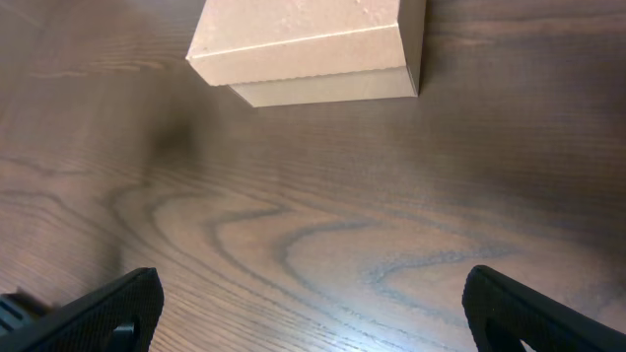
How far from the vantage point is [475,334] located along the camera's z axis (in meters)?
0.086

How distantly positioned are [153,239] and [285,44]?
0.294 m

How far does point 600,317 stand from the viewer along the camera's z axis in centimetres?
20.5

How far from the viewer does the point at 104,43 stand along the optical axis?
1.975ft

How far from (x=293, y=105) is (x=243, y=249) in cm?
16.7

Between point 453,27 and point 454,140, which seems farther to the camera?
point 453,27

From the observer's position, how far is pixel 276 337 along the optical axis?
0.960 feet

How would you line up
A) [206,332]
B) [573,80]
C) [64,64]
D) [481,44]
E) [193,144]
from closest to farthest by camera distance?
1. [573,80]
2. [481,44]
3. [206,332]
4. [193,144]
5. [64,64]

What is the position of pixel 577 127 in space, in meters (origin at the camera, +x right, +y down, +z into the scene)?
(0.199, -0.036, 0.240)

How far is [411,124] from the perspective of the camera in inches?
11.67

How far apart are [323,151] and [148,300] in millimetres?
252

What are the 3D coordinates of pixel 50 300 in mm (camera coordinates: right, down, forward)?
(-374, 177, 450)

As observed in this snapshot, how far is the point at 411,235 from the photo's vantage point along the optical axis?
10.57 inches

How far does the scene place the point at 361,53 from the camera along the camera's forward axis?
0.792 feet

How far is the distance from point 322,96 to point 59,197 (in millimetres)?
479

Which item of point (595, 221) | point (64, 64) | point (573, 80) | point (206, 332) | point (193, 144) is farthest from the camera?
point (64, 64)

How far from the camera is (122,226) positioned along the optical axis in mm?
429

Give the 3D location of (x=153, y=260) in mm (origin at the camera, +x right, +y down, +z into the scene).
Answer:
(-194, 103, 386)

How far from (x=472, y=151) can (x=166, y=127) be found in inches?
15.30

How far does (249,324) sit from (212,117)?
0.830ft

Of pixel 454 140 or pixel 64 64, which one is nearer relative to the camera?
pixel 454 140

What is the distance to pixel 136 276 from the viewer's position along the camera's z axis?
0.281 feet

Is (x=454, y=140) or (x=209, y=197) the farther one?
(x=209, y=197)
